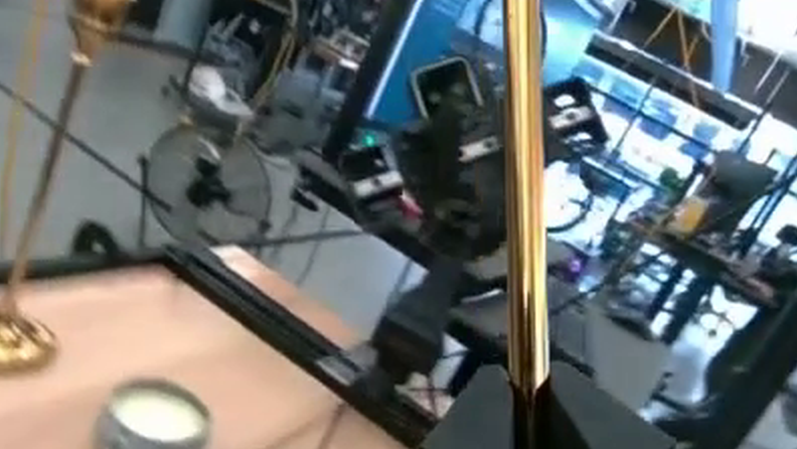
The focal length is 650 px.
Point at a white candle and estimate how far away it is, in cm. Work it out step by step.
Location: (157, 415)
Endpoints: (111, 406), (204, 425)
Size in the image = sqrt((204 - 111)^2 + (425 - 406)^2) = 95 px
Real size ≈ 5.4 cm
Distance from the camera = focal length * real size / size in the image = 650 * 5.4 / 95 = 36.9 cm
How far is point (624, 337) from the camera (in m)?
1.443
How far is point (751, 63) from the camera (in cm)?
410.5
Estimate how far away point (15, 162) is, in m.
2.887
